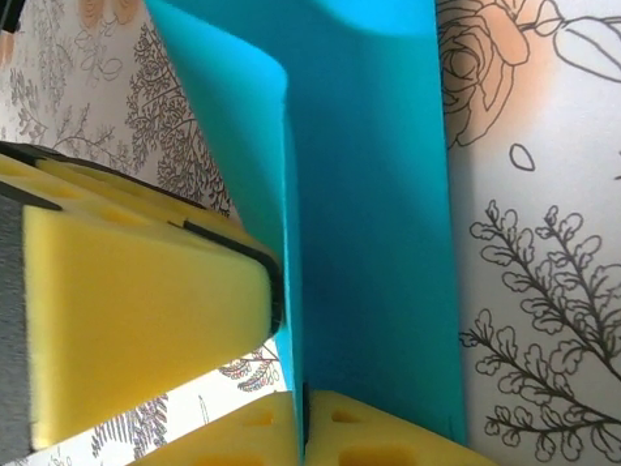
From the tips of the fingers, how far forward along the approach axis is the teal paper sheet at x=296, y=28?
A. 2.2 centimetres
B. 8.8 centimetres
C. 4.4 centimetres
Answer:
C. 4.4 centimetres
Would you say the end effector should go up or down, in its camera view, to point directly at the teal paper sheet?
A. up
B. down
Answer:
A. up
